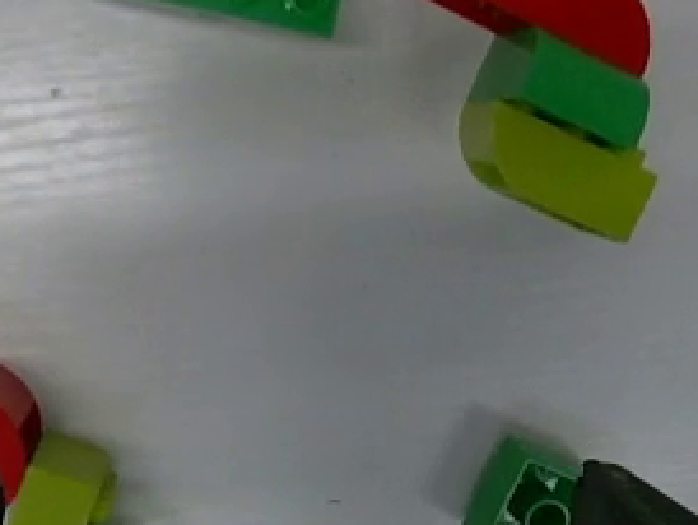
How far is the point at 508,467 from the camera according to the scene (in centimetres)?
28.6

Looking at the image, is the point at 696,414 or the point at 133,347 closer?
the point at 133,347

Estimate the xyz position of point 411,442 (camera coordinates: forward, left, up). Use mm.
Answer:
(295, -18, -54)

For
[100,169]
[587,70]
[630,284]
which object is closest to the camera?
[587,70]

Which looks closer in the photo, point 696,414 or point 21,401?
point 21,401

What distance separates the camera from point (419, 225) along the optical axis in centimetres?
28.7

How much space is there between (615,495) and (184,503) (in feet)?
0.615

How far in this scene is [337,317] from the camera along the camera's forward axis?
28.7cm

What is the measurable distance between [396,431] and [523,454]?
0.038 m

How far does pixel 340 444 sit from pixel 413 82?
0.105 meters

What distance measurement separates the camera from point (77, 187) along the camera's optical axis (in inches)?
10.66

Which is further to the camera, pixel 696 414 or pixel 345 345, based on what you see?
pixel 696 414

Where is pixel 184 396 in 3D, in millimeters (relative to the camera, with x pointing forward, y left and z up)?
(282, 47, -38)

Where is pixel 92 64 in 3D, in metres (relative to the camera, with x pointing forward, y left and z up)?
(0.267, 0.068, 0.051)

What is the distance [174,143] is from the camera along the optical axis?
0.273 metres

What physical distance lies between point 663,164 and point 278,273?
0.115 meters

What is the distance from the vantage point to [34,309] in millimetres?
273

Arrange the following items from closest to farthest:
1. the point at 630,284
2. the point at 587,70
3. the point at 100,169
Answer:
the point at 587,70 < the point at 100,169 < the point at 630,284

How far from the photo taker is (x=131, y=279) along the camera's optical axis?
0.276m

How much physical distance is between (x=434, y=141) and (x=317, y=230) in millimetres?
41

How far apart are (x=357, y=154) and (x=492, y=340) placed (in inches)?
2.64

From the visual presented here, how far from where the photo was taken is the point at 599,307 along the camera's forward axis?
0.980 ft

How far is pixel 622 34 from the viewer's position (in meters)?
0.256
